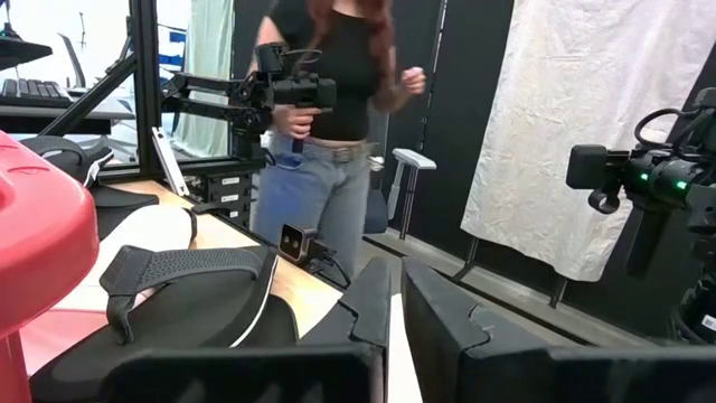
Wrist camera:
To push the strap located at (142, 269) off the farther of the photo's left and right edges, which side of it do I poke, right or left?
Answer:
Left
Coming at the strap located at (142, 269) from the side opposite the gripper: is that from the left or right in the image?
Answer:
Left
